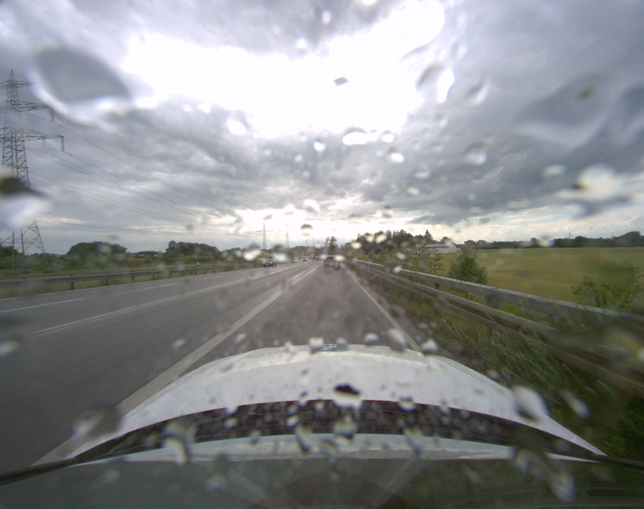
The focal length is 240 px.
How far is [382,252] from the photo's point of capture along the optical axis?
53.3 meters

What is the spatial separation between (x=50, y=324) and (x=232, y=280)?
9.86 metres

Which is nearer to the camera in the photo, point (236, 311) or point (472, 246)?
point (236, 311)

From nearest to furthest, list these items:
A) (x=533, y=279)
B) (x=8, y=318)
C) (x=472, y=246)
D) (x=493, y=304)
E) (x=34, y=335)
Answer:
1. (x=493, y=304)
2. (x=34, y=335)
3. (x=8, y=318)
4. (x=472, y=246)
5. (x=533, y=279)

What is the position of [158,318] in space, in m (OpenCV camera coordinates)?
(-4.14, 1.60, 5.93)

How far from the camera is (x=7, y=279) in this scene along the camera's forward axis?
10.7 metres

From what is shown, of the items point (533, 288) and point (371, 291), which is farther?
point (533, 288)

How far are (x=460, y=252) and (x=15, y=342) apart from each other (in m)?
24.1

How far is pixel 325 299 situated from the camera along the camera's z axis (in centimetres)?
811

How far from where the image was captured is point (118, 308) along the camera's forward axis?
7323 mm

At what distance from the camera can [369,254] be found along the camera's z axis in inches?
2471

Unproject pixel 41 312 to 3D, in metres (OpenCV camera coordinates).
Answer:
(-8.13, 1.67, 6.88)

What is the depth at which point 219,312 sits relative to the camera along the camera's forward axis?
656 cm

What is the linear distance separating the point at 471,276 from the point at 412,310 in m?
16.6

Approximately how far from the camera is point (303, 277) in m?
17.2

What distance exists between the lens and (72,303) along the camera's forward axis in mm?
8479

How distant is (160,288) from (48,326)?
7.31 m

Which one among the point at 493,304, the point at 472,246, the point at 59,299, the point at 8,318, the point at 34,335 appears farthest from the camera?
the point at 472,246

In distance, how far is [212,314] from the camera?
6303 mm

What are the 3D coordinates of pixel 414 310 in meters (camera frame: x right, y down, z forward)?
(2.28, 1.46, 6.23)

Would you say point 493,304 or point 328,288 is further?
point 328,288

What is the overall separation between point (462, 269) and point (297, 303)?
17.8m

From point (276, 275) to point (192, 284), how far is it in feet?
21.2
